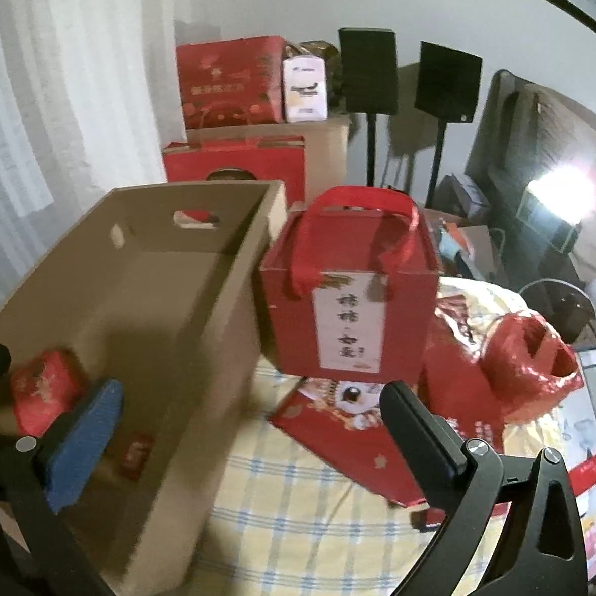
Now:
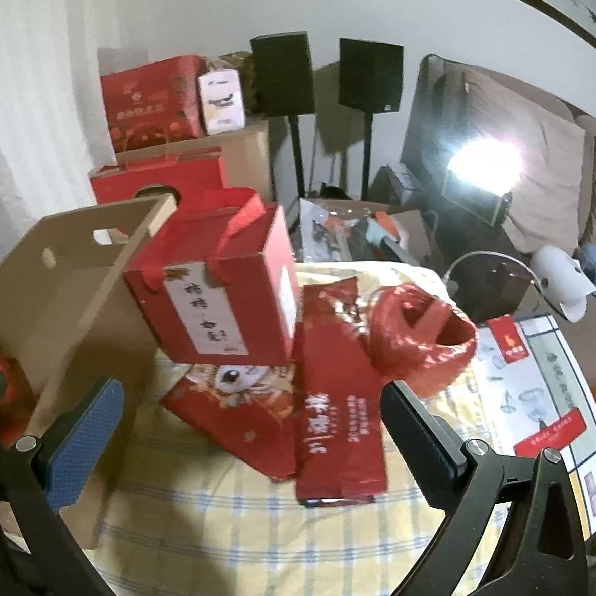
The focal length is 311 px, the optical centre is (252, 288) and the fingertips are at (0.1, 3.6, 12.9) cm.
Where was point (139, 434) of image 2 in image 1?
[241, 454]
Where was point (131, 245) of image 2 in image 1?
[254, 237]
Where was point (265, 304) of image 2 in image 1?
[421, 323]
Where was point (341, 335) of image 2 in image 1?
[462, 357]
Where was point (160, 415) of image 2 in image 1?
[265, 434]
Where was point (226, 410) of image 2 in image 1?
[353, 433]
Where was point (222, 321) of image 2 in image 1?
[366, 337]
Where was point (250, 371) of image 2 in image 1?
[371, 389]
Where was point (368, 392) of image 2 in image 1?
[491, 418]
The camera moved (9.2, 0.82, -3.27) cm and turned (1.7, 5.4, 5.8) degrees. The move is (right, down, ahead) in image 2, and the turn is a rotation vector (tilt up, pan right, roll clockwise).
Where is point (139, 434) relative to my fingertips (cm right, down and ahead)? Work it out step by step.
Match in image 1: (241, 454)
Lens distortion: too large to triangulate
Depth by eye ≈ 26.2 cm
Right of the camera ≈ -10.8 cm
Down from the camera ≈ 14.0 cm
Offset = (right, down, depth) − fingertips = (-10.8, 14.0, 26.2) − (0.1, 3.6, 12.9) = (-10.9, 10.4, 13.3) cm
Between the fingers? no
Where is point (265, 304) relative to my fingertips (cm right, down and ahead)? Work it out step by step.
Match in image 1: (421, 323)
Lens distortion: too large to triangulate
Depth by eye ≈ 23.6 cm
Right of the camera = (x − centre x) × depth ÷ focal length = (265 − 252) × 23.6 ÷ 311 = 1.0 cm
Down from the camera = (y − centre y) × depth ÷ focal length = (304 − 288) × 23.6 ÷ 311 = 1.2 cm
Offset = (right, down, depth) − fingertips = (1.0, 1.2, 23.6) − (0.1, 3.6, 12.9) = (0.9, -2.4, 10.7) cm
Between the fingers? no
